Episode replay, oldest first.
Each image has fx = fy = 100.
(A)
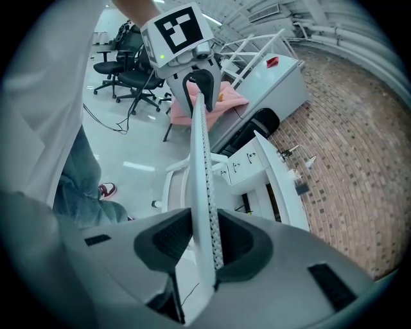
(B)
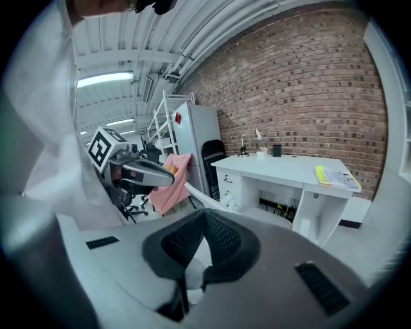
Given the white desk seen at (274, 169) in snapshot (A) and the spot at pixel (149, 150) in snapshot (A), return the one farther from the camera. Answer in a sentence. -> The spot at pixel (149, 150) in snapshot (A) is farther.
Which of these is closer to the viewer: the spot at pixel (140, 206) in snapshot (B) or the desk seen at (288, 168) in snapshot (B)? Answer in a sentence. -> The desk seen at (288, 168) in snapshot (B) sits closer.
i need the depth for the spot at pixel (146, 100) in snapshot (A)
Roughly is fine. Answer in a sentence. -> The spot at pixel (146, 100) in snapshot (A) sits about 1168 millimeters away.
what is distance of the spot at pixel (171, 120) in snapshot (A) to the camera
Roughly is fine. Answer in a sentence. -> Its depth is about 1003 millimeters.
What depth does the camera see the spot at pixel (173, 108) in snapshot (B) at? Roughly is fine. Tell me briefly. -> Depth: 1958 millimeters.
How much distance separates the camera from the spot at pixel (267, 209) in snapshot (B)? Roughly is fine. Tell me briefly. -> 1090 millimeters or so.
